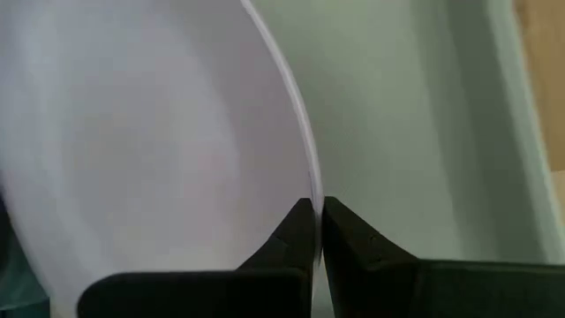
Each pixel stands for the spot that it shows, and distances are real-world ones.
<question>So how far is the spot at pixel (x=248, y=57) from the spot at pixel (x=328, y=200)? Tell me briefly.</question>
<answer>About 6.6 centimeters.</answer>
<question>Find the distance between the spot at pixel (x=237, y=160) and the spot at pixel (x=276, y=170). Tell me briefly.</question>
<answer>Around 2.1 centimeters, point to point.</answer>
<question>I'm checking: the spot at pixel (x=420, y=210) further than 10 centimeters from the camera?</question>
<answer>yes</answer>
<question>From the camera, how far is the spot at pixel (x=276, y=170)? Tell me briefly.</question>
<answer>Estimated at 12.1 centimeters.</answer>
<question>What's the z-distance of the spot at pixel (x=237, y=160) from the camera? Tell me briefly.</question>
<answer>13.1 centimeters.</answer>
